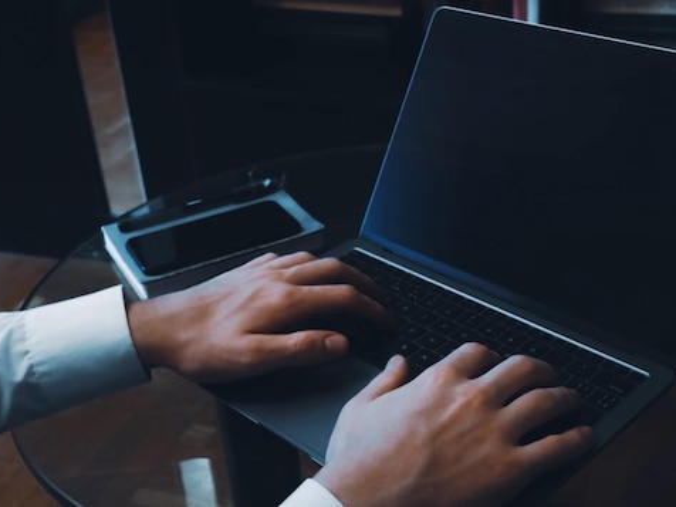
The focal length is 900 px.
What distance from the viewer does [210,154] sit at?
175cm

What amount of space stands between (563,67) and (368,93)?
2.75ft

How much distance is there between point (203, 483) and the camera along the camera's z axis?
792 millimetres

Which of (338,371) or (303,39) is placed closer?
(338,371)

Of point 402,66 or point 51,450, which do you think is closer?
point 51,450

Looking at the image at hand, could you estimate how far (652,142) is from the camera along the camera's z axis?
69 centimetres

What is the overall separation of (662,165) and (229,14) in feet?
3.67

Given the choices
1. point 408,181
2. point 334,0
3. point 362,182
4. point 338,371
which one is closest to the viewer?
point 338,371

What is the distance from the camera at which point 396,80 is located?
1589mm

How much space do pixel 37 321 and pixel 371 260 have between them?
0.30 metres

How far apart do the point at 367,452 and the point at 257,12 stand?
1.23 metres

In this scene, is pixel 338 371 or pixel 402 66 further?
pixel 402 66

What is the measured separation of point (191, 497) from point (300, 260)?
22cm

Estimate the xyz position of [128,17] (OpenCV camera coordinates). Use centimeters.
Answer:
(-38, -43, 167)

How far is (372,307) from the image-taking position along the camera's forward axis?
72cm

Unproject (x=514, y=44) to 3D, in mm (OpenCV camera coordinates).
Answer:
(156, -184, 787)

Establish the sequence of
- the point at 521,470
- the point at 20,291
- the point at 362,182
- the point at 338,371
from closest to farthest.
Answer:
1. the point at 521,470
2. the point at 338,371
3. the point at 362,182
4. the point at 20,291

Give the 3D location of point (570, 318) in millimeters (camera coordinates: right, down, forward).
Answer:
(188, 53, 723)

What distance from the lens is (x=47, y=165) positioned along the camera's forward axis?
1938 millimetres

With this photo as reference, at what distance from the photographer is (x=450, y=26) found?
835 millimetres

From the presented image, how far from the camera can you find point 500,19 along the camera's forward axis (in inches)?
31.4

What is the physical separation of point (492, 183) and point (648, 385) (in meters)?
0.24

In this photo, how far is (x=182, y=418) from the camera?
0.84 m
